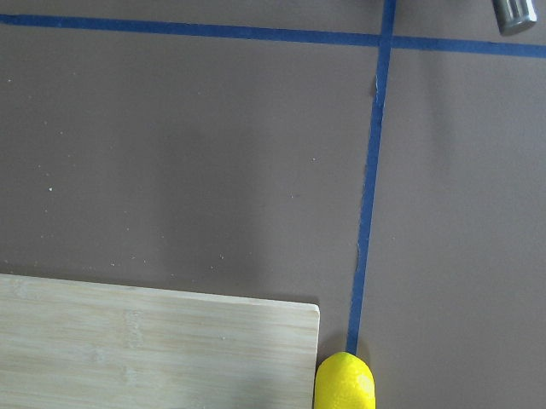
Q: From the camera, how far is the surface at 367,368? Roughly is fine. Say it as you would aloud.
A: Thirty-five centimetres.
Q: The surface at 426,227 — depth? Roughly is fine. Say it as you would aloud.
A: Thirty-five centimetres.
Q: Please determine how far apart the surface at 426,227 and the surface at 475,170 are. Roughly is fine. Say it as you would aloud.
A: Six centimetres.
Q: What's the camera's distance to the surface at 475,170? Roughly is fine. Say it as you would aloud.
A: Thirty-four centimetres.
Q: Q: distance between the surface at 423,96 and the surface at 127,237? Roughly is fine. Say it as you would aloud.
A: Thirty centimetres.
Q: How far from the surface at 367,368 is the surface at 116,120? Roughly is fine. Say it as you would aloud.
A: Thirty-two centimetres.
Q: depth of the surface at 520,175
Roughly is fine. Say it as you would aloud.
A: Thirty-four centimetres.
